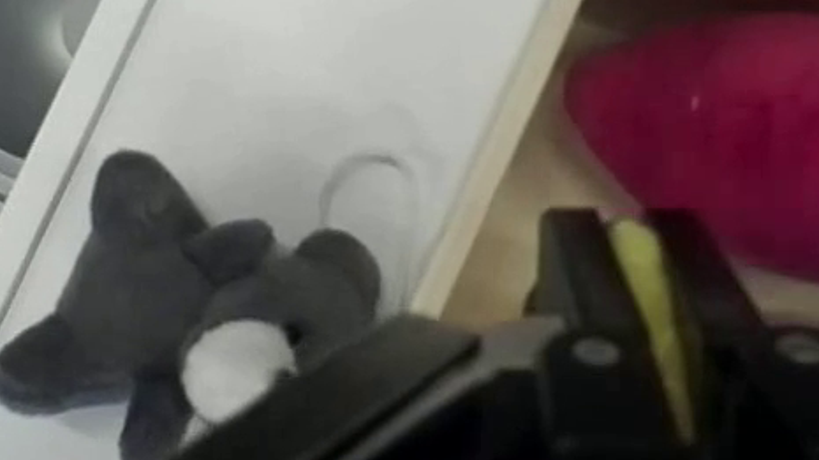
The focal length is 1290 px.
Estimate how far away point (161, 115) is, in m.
0.25
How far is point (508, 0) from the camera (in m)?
0.25
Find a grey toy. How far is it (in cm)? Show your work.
Location: (99, 353)
Edges: (68, 407), (191, 199)
Size in pixels = √((191 - 68)² + (407 - 199)²) = 242 px
Real size ≈ 4.1 cm
Distance from the camera = focal length × real size / size in pixels = 1290 × 4.1 / 242 = 21.9 cm
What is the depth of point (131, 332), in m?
0.22
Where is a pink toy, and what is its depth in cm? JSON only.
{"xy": [811, 127], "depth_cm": 18.4}
